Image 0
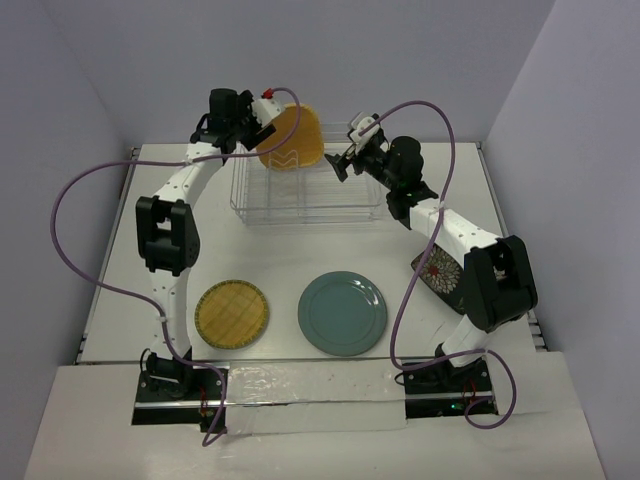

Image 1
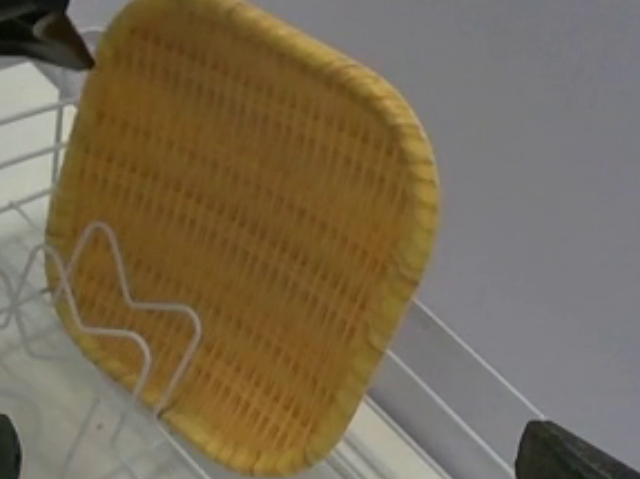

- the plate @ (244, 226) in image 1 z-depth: 15.2 inches
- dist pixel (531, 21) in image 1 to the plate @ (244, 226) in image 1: 5.8 inches
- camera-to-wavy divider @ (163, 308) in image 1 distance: 16.1 inches
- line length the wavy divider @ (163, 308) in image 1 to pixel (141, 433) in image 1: 3.2 inches
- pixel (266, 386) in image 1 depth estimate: 15.5 inches
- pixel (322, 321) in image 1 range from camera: 14.8 inches
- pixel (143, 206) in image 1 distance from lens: 16.0 inches
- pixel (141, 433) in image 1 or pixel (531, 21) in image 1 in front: pixel (531, 21) in image 1
